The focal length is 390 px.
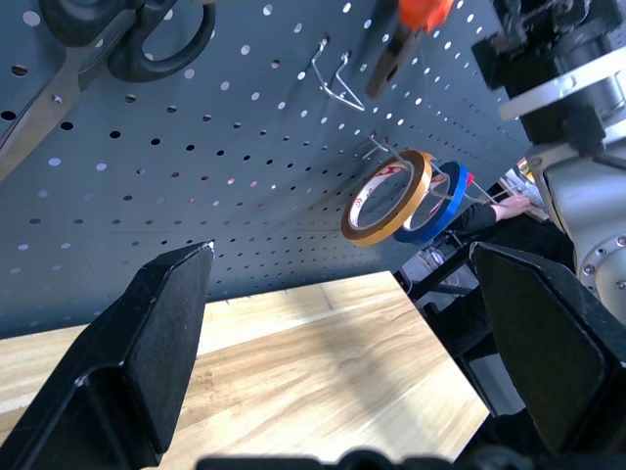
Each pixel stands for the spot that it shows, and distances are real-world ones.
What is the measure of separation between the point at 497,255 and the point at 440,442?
1.611ft

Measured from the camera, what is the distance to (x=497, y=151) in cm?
57.9

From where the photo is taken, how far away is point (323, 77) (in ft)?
0.88

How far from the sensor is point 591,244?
23.2 centimetres

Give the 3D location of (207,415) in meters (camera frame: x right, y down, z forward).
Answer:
(-0.091, 0.159, 0.337)

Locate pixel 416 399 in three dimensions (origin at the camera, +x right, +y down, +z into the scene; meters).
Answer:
(0.143, 0.225, 0.526)

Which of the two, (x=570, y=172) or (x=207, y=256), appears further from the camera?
(x=570, y=172)

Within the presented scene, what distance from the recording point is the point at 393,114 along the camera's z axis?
35.1 cm

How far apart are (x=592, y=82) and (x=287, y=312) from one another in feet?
1.26

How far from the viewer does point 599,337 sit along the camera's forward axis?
0.06m

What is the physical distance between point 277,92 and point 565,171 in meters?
0.19

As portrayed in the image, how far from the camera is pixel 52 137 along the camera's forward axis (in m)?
0.19

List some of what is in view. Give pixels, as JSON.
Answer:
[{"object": "yellow roll", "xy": [386, 199]}]

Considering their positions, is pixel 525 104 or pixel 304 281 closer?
pixel 525 104

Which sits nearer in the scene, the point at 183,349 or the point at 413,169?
the point at 183,349

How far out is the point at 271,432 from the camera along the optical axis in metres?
0.36

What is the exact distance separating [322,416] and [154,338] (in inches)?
15.20

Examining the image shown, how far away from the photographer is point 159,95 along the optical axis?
209 mm
